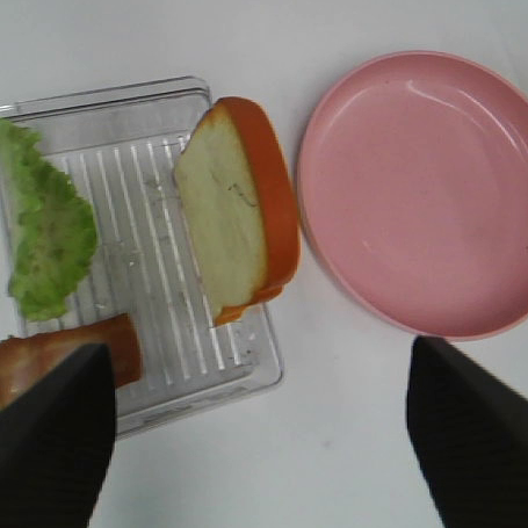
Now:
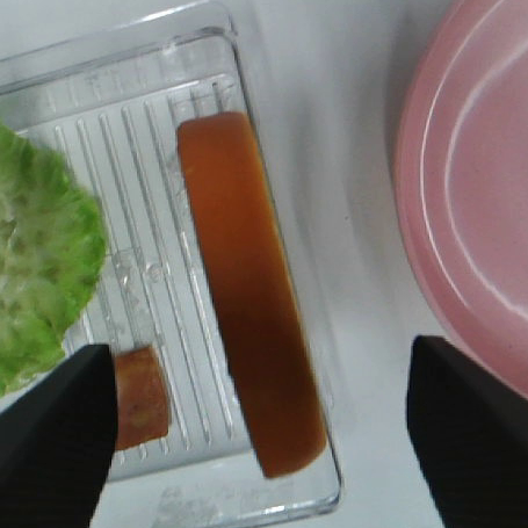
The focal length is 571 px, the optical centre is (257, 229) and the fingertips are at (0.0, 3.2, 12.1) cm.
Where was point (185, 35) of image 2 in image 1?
[178, 92]
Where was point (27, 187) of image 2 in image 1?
[44, 191]
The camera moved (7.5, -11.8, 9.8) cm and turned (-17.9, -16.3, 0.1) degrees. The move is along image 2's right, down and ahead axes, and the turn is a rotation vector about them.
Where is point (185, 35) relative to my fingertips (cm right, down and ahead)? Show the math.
In image 1: (178, 92)
Lens distortion: small
With the camera's turn undone = (178, 92) rotated by (17.9, 16.3, -0.1) degrees = (343, -121)
Shift in x = 343 - 185 = 158 px
Pixels from centre = 343 - 257 = 86 px
Depth = (focal length * move right - pixels from centre * move ahead) / shift = (571 * 7.5 - 86 * 9.8) / 158 = (4282.5 - 842.8) / 158 = 3439.7 / 158 = 21.8 cm
Right of the camera = (x - centre x) * depth / focal length = (185 - 257) * 21.8 / 571 = -2.7 cm
Down from the camera = (y - centre y) * depth / focal length = (35 - 229) * 21.8 / 571 = -7.4 cm
From the fingertips = (right, down, depth) - fingertips = (-2.7, -7.4, 21.8) - (0.0, 3.2, 12.1) = (-2.7, -10.6, 9.7) cm
Between the fingers? no
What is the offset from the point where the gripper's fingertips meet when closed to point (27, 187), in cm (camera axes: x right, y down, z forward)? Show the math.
In image 1: (44, 191)
Lens distortion: small
With the camera's turn undone = (44, 191) rotated by (17.9, 16.3, -0.1) degrees = (208, 9)
Shift in x = 208 - 27 = 181 px
Pixels from centre = 208 - 257 = -49 px
Depth = (focal length * move right - pixels from centre * move ahead) / shift = (571 * 7.5 - (-49) * 9.8) / 181 = (4282.5 - (-480.2)) / 181 = 4762.7 / 181 = 26.3 cm
Right of the camera = (x - centre x) * depth / focal length = (27 - 257) * 26.3 / 571 = -10.6 cm
Down from the camera = (y - centre y) * depth / focal length = (187 - 229) * 26.3 / 571 = -1.9 cm
From the fingertips = (right, down, depth) - fingertips = (-10.6, -1.9, 26.3) - (0.0, 3.2, 12.1) = (-10.6, -5.1, 14.2) cm
Between the fingers? no
